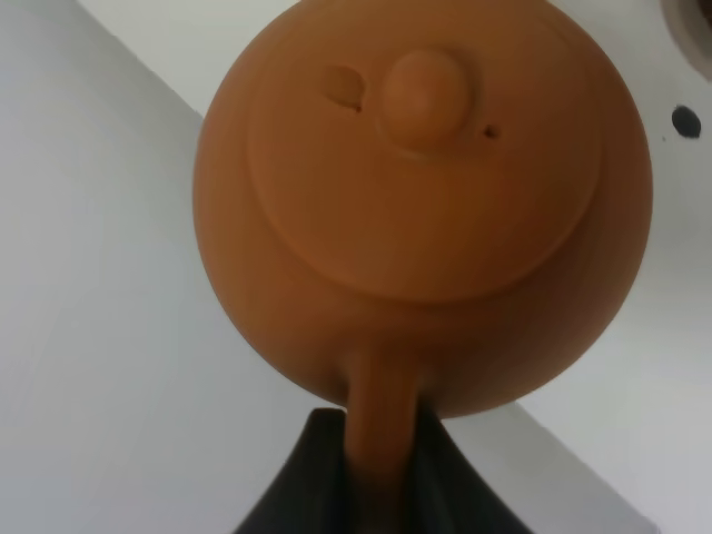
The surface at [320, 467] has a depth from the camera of 8.3 cm.
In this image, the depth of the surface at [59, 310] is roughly 37.7 cm.
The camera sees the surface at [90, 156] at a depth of 40.8 cm.
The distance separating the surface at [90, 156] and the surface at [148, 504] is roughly 20.3 cm.
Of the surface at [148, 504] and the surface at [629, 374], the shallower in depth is the surface at [629, 374].
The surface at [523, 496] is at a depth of 36.0 cm.
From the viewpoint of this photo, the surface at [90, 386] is 36.7 cm away.
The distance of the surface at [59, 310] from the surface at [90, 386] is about 4.6 cm.
